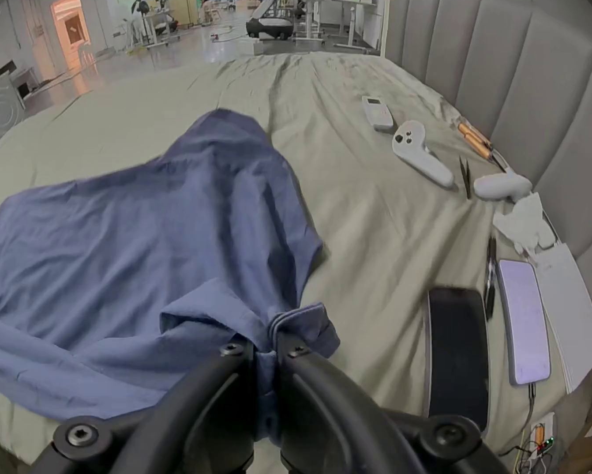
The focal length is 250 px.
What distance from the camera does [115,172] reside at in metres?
0.31

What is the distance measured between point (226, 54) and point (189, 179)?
330.3cm

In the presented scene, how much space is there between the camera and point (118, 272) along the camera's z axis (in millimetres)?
242

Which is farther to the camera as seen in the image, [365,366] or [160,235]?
[160,235]

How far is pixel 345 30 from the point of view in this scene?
11.702 feet

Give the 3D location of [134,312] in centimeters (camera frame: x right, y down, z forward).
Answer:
(-16.6, 8.1, 21.8)

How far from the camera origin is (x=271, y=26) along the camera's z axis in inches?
109.08

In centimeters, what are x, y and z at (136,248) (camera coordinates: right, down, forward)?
(-19.3, 1.6, 26.3)

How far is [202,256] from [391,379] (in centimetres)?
23.1

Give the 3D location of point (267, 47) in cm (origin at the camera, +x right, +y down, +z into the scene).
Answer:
(-32.2, -255.9, 272.8)

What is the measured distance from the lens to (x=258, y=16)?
271.7 cm

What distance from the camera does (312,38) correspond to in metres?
3.02

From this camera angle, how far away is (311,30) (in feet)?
10.80

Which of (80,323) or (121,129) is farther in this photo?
(121,129)

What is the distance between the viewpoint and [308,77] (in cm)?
60.3

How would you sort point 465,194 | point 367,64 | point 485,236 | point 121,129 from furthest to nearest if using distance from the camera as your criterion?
point 367,64
point 121,129
point 465,194
point 485,236

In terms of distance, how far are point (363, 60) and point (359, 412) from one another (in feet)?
3.35

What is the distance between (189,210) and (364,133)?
13.03 inches

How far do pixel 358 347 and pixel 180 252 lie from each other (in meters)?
0.21

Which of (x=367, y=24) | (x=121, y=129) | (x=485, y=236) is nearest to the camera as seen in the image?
(x=485, y=236)

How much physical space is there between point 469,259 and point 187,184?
1.295 ft

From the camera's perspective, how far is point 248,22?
278.6 centimetres
